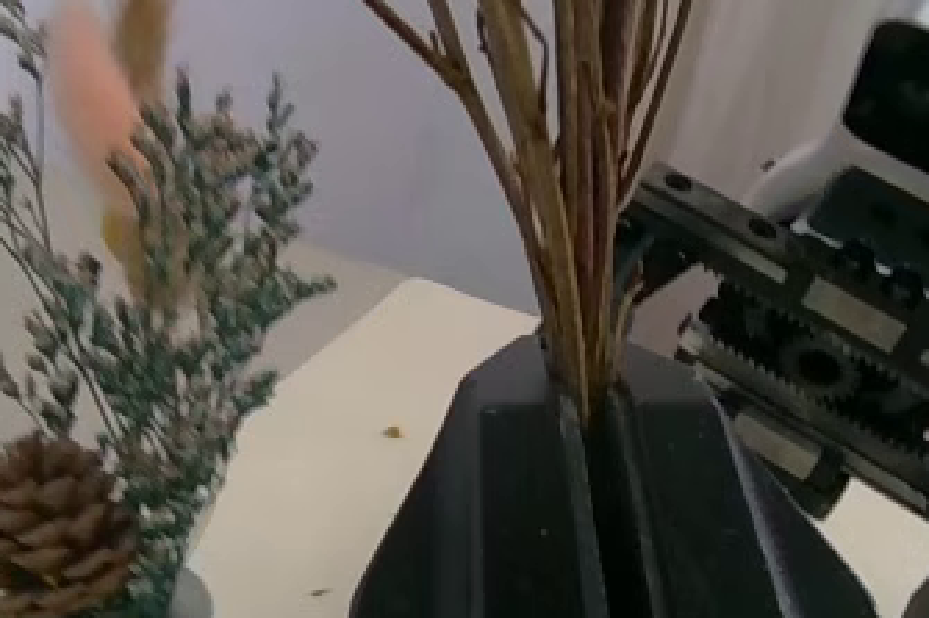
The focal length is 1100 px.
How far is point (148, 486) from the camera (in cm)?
23.7
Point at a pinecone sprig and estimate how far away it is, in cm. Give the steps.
Position in the image: (51, 530)
Edges: (10, 445), (77, 612)
Size in the image = sqrt((77 - 10)**2 + (612 - 445)**2) = 180 px
Physical size ~ 3.9 cm
Depth = focal length * physical size / size in the image = 1100 * 3.9 / 180 = 23.8 cm
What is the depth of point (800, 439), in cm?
21.2
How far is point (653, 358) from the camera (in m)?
0.085
